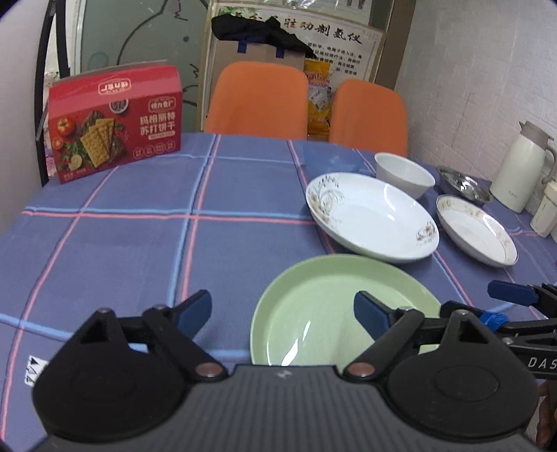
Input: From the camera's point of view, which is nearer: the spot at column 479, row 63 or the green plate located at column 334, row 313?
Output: the green plate located at column 334, row 313
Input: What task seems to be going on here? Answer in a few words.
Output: Picking up or placing a plate
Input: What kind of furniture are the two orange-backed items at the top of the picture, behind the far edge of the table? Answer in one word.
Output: Chairs
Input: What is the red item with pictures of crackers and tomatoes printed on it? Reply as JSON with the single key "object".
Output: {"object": "cracker box"}
